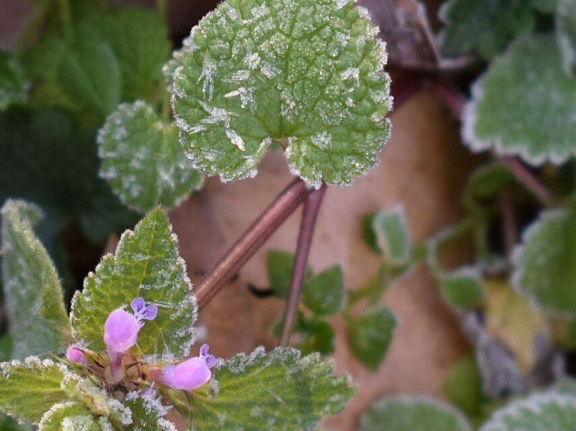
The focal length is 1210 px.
Input: From the purple flower petal located at (120, 331), how far is the frosted plant located at (142, 375) in centimeters? No need to be exact.
Output: 1
Input: need distance the small green leaflet located at (261, 405) to the plant stem located at (302, 259)
Answer in centimeters. No need to be exact.
Output: 2
Input: From where this photo was taken, how far away is the small green leaflet located at (261, 405) in centimeters? No need to be exact.
Output: 12
Input: i need the depth for the plant stem located at (302, 259)
Answer in centimeters. No need to be exact.
Output: 13
Input: is the spot at (35, 2) behind the spot at (181, 399) depth-wise
Yes or no?
Output: Yes
